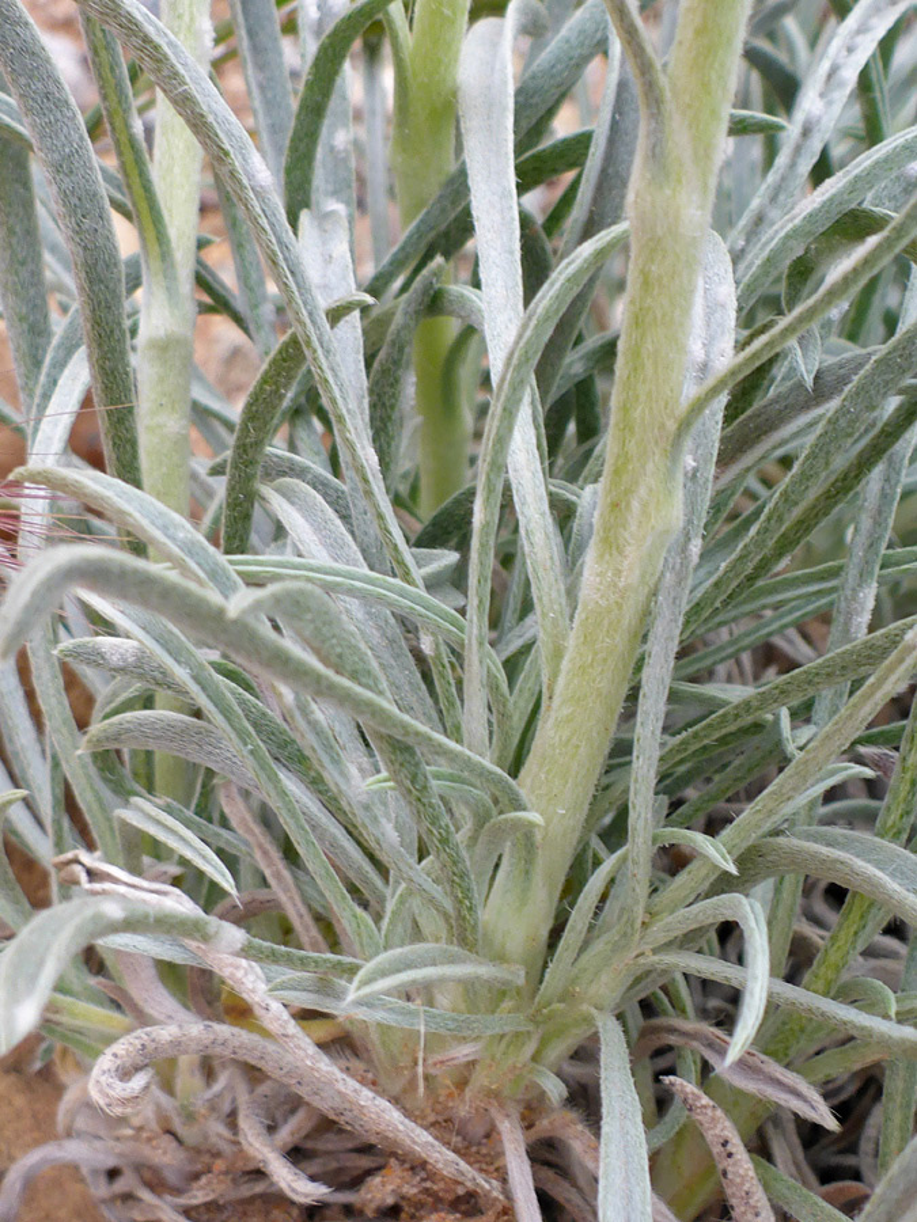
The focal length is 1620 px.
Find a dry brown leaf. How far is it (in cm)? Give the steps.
Location: (742, 1070)
Endpoints: (644, 1024), (837, 1124)
Apparent size = √((837 - 644)² + (1124 - 1024)²) = 217 px
Real size ≈ 3.3 cm
Depth = focal length · real size / apparent size = 1620 · 3.3 / 217 = 24.6 cm
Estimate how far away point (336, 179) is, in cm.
31.8
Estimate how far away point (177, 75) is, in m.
0.227
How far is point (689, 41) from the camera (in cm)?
20.2
